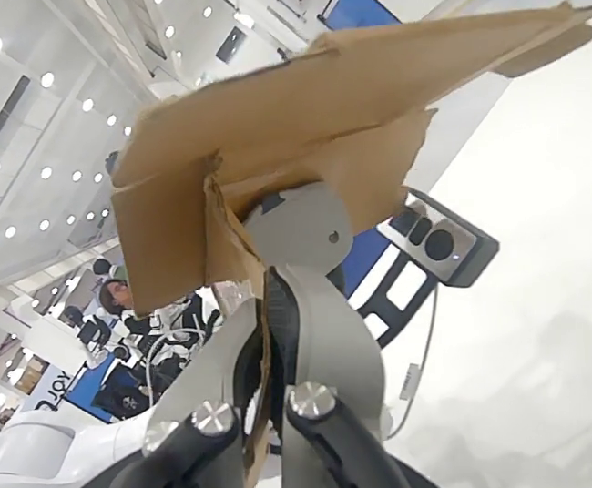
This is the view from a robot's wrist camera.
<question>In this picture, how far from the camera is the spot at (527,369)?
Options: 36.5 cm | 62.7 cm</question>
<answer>36.5 cm</answer>
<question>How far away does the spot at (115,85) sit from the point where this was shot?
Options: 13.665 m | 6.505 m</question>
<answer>6.505 m</answer>
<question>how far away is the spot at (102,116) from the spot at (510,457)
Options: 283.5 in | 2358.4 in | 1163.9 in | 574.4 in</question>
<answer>283.5 in</answer>
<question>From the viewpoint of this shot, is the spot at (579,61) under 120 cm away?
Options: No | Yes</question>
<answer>Yes</answer>
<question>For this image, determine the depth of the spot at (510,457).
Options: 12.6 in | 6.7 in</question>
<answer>12.6 in</answer>
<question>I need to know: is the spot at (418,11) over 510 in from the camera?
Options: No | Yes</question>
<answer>No</answer>
